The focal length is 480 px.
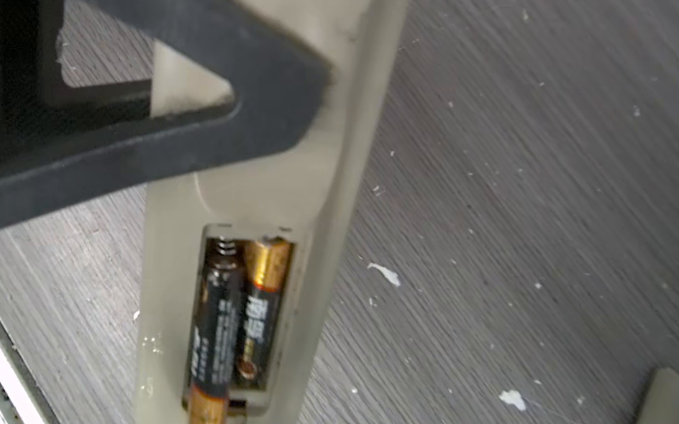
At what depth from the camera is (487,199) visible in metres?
0.256

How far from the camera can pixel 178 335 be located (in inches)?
4.67

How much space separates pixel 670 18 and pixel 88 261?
28.8cm

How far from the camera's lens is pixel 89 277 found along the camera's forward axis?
226 mm

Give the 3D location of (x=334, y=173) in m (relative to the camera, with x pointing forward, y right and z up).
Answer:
(0.112, -0.002, 0.008)

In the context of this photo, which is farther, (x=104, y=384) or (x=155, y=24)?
(x=104, y=384)

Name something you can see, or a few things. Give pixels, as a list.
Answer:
- remote (268,187)

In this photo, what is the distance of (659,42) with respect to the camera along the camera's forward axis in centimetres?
26.5

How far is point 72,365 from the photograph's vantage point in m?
0.226

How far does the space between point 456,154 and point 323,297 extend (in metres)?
0.146

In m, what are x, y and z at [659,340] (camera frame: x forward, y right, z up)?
(0.271, 0.130, -0.051)

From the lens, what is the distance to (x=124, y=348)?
0.755 ft

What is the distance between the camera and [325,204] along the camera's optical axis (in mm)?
114

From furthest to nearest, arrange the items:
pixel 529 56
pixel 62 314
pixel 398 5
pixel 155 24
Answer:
1. pixel 529 56
2. pixel 62 314
3. pixel 398 5
4. pixel 155 24

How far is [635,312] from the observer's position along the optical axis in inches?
10.60

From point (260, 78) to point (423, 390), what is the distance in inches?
8.01

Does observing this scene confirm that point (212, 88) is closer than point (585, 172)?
Yes

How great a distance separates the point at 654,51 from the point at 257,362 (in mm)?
231
